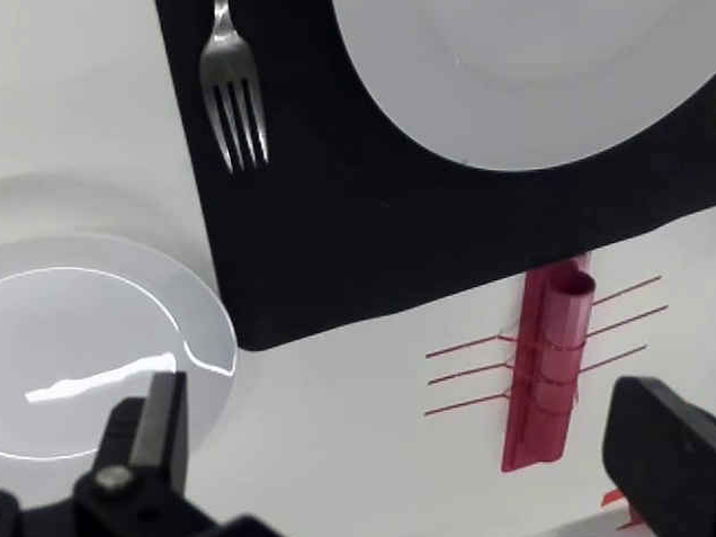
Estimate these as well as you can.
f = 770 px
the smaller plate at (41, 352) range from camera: 37.3 cm
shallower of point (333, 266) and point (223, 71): Point (223, 71)
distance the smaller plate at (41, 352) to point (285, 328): 13.3 cm
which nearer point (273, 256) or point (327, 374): Point (273, 256)
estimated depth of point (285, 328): 42.9 cm
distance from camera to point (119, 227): 35.5 cm
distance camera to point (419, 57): 35.1 cm
